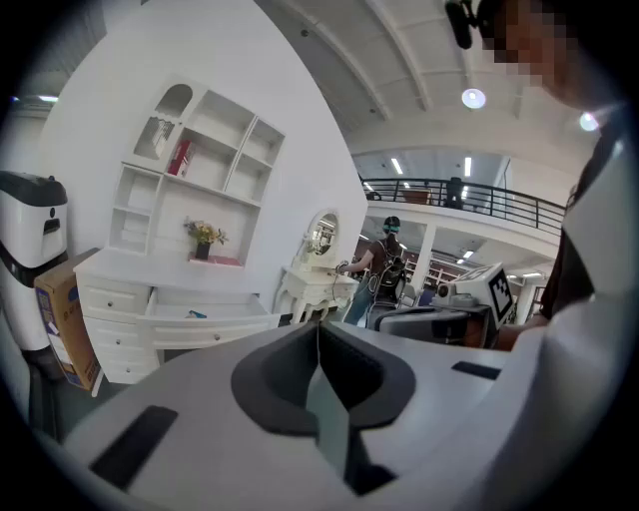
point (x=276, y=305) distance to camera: 170 centimeters.
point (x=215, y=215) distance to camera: 107 centimeters.
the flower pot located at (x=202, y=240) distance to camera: 87 centimeters.
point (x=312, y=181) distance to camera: 167 centimeters.
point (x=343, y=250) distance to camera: 245 centimeters.
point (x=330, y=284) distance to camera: 163 centimeters.
